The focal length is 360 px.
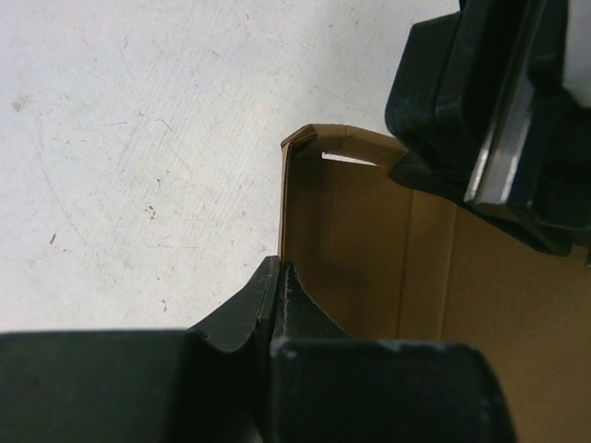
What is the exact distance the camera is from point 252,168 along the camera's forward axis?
0.889 feet

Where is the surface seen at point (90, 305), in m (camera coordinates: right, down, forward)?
(-0.183, 0.072, 0.324)

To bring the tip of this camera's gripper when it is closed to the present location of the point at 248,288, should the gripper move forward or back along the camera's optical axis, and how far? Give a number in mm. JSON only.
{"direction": "back", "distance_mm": 42}

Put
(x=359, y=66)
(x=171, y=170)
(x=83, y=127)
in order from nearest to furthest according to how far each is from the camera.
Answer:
(x=359, y=66) → (x=171, y=170) → (x=83, y=127)

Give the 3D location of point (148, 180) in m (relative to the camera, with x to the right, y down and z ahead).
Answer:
(-0.120, -0.037, 0.298)

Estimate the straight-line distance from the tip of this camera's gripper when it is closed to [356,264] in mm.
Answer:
48

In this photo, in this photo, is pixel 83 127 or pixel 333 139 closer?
pixel 333 139

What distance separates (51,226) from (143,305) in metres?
0.12

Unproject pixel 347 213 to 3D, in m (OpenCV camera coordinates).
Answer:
(0.026, -0.006, 0.173)

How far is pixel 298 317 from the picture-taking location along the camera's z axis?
3.39 inches

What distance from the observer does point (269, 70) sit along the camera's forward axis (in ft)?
0.86

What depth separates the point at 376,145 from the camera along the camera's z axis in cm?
15.2

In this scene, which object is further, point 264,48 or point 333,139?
point 264,48

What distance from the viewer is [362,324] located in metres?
0.19

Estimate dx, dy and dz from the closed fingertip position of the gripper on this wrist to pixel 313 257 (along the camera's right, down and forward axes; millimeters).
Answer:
(14, -2, 23)

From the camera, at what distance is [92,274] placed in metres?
0.32

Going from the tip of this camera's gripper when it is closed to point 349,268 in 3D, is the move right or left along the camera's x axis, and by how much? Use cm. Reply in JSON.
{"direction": "right", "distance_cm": 3.3}

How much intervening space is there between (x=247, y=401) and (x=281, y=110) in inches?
9.12

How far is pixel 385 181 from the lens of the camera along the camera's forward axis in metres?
0.17

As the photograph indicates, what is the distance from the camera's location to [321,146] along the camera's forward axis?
15.3 centimetres

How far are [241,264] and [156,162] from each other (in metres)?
0.11

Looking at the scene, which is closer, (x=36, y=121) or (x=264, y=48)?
(x=264, y=48)

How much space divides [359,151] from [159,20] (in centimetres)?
22.7

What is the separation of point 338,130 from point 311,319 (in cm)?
8.7

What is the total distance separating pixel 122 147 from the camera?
30.3 cm

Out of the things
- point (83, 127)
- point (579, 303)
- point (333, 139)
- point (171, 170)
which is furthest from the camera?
point (83, 127)

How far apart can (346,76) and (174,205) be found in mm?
164
